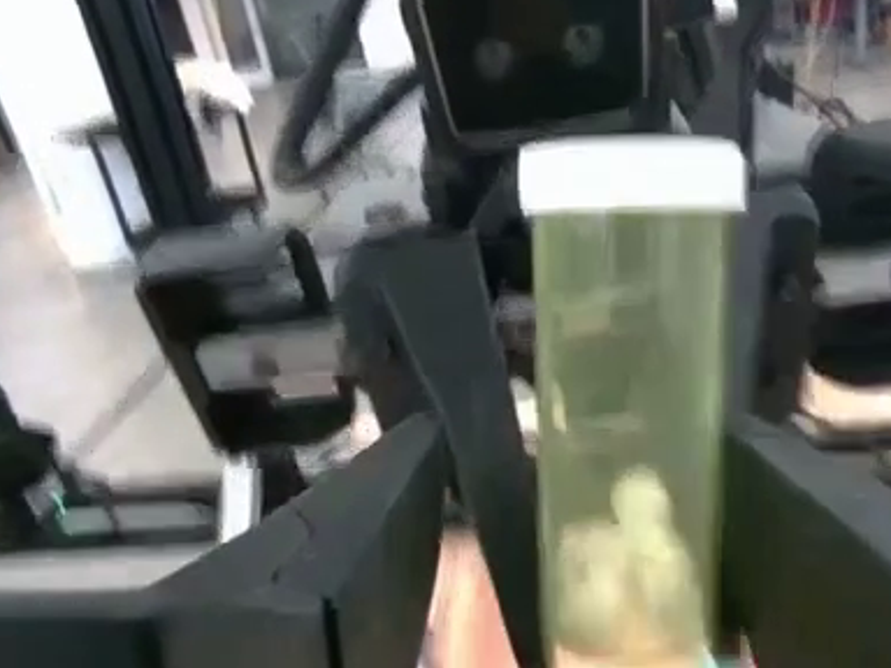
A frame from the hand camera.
Does the hand have to go higher or lower in its camera image to point at the white cap at (634, 172)?
A) down
B) up
B) up
distance from camera to the white cap at (634, 172)?
A) 8 centimetres
B) 16 centimetres
A) 8 centimetres
